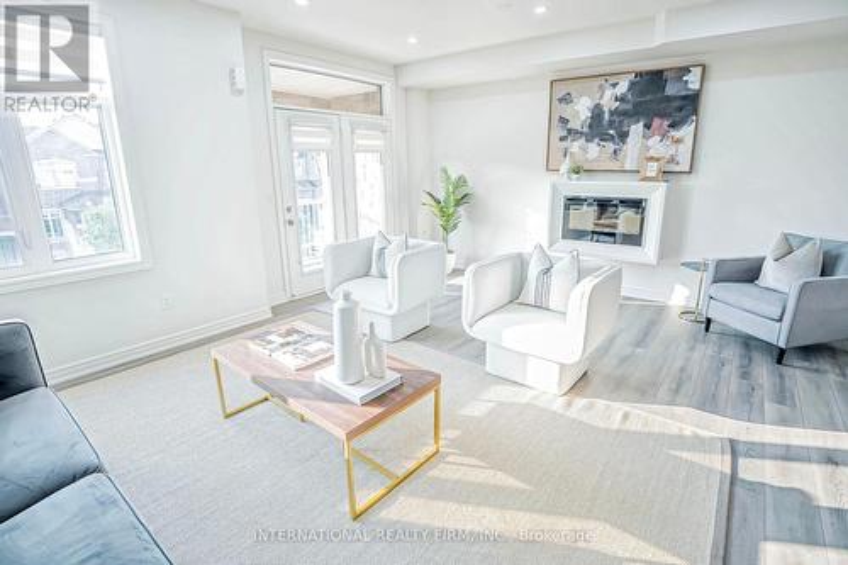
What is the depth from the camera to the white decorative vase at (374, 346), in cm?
192.1
